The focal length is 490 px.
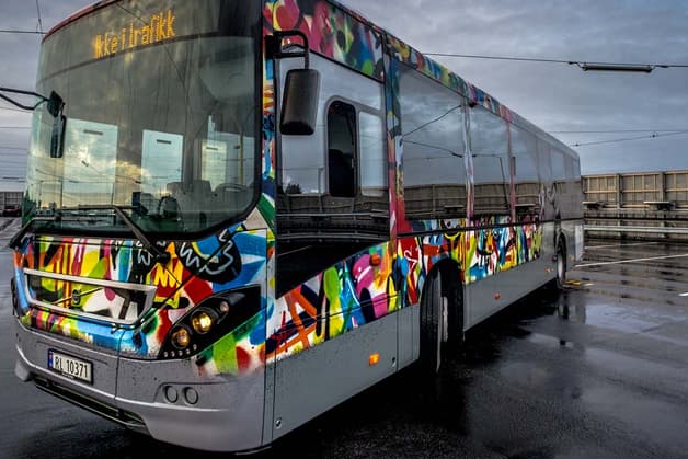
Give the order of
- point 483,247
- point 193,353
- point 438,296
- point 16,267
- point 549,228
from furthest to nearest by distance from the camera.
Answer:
point 549,228, point 483,247, point 438,296, point 16,267, point 193,353

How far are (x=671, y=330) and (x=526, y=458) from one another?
5.17 metres

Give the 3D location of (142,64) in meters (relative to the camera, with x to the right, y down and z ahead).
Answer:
(-1.27, -1.04, 3.01)

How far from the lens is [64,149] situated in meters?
3.33

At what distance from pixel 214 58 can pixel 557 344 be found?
18.6 ft

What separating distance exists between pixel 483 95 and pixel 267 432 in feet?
18.0

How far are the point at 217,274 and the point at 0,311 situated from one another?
7.49 meters

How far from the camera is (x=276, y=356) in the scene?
287 centimetres

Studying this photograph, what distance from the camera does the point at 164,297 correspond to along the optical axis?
2.72 m

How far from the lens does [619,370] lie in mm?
5456

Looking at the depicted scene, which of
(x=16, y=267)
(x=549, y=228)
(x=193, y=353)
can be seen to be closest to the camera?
(x=193, y=353)

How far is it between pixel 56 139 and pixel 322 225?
2.02 metres

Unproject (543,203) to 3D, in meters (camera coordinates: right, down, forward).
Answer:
(3.66, -0.48, 9.16)

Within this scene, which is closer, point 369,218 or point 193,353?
point 193,353

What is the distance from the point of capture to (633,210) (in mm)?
27595

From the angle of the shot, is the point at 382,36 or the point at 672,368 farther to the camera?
the point at 672,368

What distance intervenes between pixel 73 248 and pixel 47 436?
1.64 metres

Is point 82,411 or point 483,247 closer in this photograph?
point 82,411

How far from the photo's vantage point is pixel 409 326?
450 cm

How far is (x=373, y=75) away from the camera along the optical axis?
160 inches

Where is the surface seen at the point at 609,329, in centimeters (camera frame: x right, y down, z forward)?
(386, 146, 733)

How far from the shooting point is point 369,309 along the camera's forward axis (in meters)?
3.86

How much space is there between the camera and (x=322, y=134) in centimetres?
337
